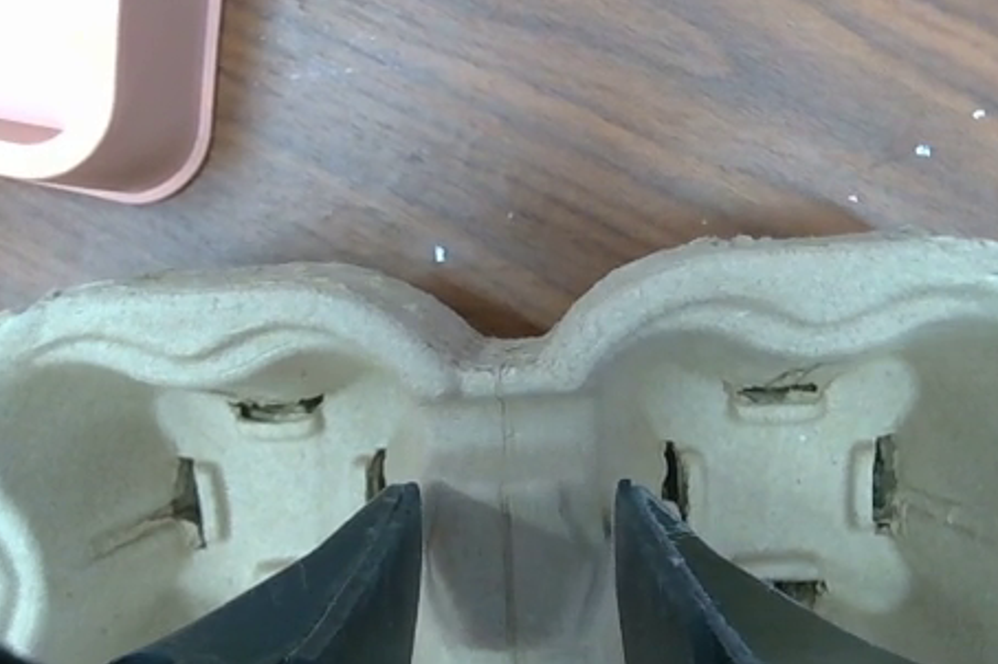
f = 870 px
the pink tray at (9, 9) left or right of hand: left
